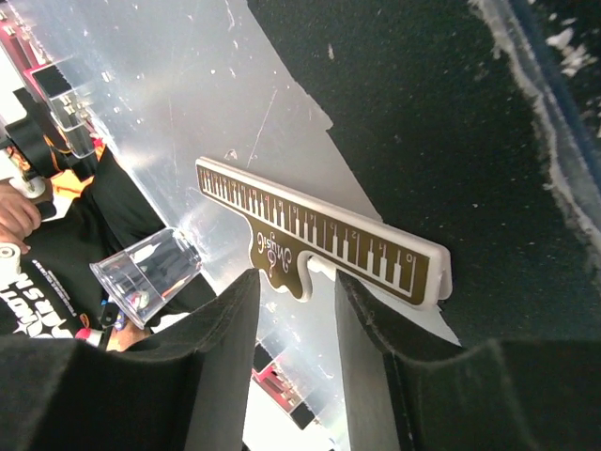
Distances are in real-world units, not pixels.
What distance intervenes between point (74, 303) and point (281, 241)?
86.2 cm

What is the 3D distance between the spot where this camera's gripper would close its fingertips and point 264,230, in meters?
0.025

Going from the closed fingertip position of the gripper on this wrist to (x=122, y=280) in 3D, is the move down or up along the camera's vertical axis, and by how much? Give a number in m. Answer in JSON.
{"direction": "down", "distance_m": 0.035}

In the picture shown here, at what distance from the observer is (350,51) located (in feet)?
0.268

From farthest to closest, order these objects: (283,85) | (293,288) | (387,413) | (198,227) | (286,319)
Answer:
(198,227)
(286,319)
(293,288)
(283,85)
(387,413)

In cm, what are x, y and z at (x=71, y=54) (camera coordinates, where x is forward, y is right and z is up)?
(31.2, -19.6, 14.9)

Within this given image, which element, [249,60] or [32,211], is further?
[32,211]

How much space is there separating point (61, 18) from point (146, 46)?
0.150 meters

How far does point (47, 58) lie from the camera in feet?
1.393

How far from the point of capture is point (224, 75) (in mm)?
131

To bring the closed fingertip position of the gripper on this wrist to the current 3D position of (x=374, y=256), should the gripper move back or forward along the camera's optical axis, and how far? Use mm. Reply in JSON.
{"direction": "back", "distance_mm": 41}

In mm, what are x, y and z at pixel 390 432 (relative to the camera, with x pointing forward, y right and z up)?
(67, 16, -37)

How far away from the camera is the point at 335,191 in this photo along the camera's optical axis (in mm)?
121

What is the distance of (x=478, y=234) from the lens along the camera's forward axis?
0.085 metres

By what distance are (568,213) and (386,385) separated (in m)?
0.045

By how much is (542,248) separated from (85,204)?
3.198 feet

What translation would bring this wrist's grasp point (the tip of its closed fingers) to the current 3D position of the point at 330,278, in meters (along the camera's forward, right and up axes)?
(0.016, 0.014, -0.003)

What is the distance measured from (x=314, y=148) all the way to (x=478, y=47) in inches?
2.38

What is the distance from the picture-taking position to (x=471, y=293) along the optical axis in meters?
0.099

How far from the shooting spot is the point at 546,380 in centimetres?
3.2

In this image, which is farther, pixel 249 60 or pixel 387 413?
pixel 249 60

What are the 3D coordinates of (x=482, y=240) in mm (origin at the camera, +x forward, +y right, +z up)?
(85, 42, -2)

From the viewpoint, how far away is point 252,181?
157 millimetres

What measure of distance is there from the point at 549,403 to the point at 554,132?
47 mm

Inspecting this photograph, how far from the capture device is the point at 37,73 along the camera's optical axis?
0.406m

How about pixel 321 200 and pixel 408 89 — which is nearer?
pixel 408 89

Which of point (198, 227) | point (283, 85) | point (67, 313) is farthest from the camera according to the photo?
point (67, 313)
